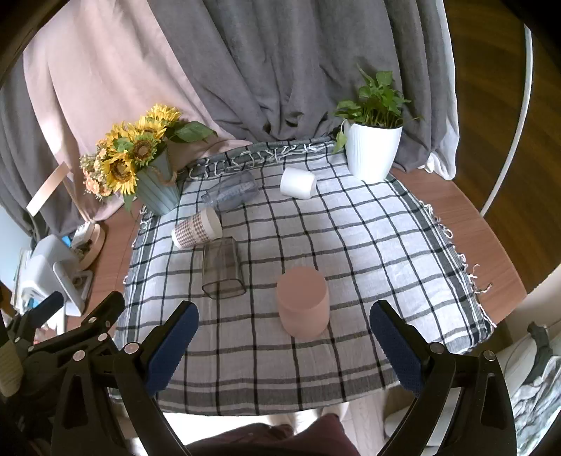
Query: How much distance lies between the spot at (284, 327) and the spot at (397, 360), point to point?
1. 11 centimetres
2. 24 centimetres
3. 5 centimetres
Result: 2.
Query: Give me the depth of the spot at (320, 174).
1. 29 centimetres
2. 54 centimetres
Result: 2.
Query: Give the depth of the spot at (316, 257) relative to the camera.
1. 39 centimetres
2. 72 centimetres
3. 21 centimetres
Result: 1.
